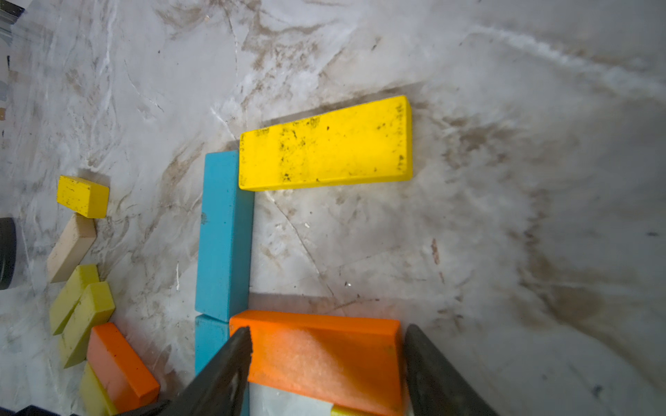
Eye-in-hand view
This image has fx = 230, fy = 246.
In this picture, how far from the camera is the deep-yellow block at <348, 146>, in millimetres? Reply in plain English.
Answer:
The deep-yellow block at <348, 146> has a depth from the camera of 99 mm.
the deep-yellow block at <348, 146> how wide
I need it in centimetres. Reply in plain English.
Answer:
Measured across, the deep-yellow block at <348, 146> comes to 3.0 cm.
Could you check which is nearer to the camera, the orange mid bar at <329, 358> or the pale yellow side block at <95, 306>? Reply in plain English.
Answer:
In this photo, of the orange mid bar at <329, 358> and the pale yellow side block at <95, 306>, the one closer to the camera is the orange mid bar.
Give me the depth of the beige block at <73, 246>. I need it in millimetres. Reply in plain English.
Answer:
The beige block at <73, 246> sits 236 mm from the camera.
